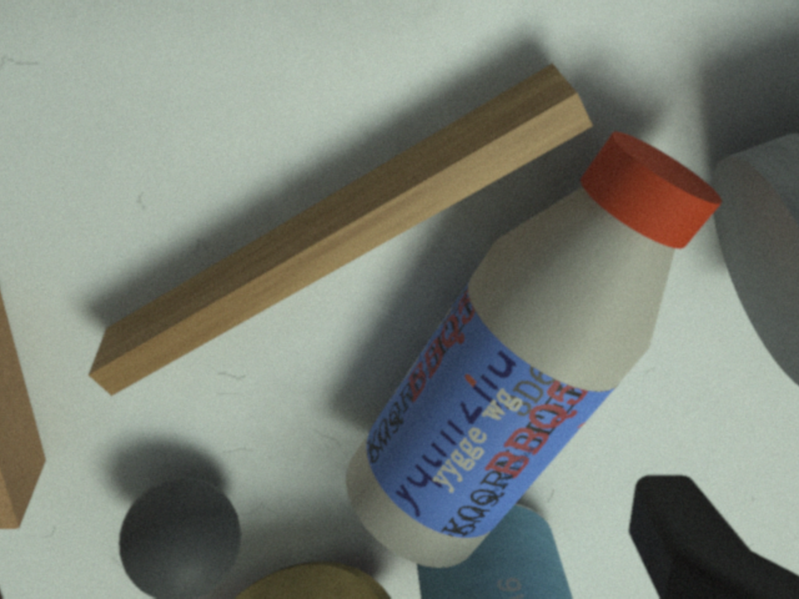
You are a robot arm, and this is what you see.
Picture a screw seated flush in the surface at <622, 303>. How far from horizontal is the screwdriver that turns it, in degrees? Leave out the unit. 67
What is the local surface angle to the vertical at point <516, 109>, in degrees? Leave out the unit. 0
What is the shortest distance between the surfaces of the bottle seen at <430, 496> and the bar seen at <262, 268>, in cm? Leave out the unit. 0.6
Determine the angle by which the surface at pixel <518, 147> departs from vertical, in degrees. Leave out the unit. 90
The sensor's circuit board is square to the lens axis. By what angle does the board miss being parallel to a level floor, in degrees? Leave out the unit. 35
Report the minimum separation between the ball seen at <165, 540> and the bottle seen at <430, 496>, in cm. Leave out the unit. 4.3
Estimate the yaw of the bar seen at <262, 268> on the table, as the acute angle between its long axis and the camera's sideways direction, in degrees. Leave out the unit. 30
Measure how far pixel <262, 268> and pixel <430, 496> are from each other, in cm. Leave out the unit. 7.8
